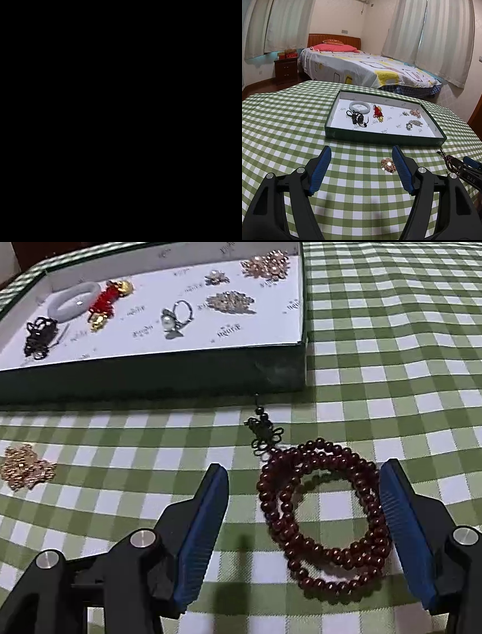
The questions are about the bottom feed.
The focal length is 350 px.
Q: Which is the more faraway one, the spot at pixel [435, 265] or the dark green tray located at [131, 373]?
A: The more distant is the spot at pixel [435, 265].
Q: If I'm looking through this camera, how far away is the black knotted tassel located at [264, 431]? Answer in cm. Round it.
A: I'd estimate 18 centimetres.
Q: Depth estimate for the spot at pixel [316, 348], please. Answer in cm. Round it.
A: 22 centimetres.
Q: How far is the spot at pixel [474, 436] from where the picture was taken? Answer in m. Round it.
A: About 0.15 metres.
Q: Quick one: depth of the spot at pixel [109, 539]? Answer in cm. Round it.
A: Somewhere near 16 centimetres.
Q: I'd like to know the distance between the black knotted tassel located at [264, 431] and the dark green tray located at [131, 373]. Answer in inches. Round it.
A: approx 3 inches
